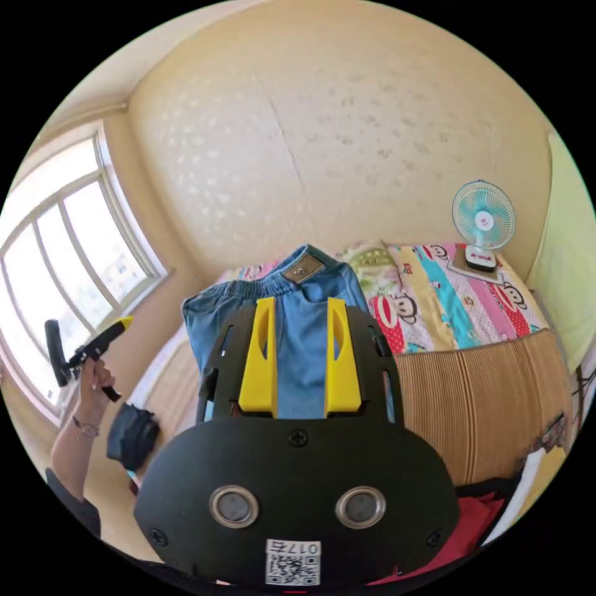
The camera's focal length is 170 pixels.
In this image, point [207, 241] is behind point [308, 234] by roughly 240 mm.
